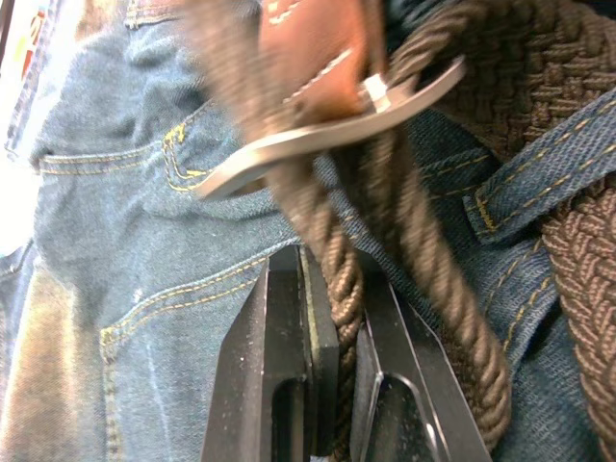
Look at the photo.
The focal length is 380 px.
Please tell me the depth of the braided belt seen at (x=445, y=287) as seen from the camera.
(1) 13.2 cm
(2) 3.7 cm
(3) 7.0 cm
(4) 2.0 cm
3
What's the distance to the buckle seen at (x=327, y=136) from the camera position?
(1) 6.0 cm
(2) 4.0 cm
1
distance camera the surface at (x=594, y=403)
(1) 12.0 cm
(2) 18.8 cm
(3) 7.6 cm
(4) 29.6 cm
3
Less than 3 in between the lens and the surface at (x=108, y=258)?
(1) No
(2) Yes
1
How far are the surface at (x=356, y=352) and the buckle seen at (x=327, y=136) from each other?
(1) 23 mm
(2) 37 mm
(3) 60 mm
2
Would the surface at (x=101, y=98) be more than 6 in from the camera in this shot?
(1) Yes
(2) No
1
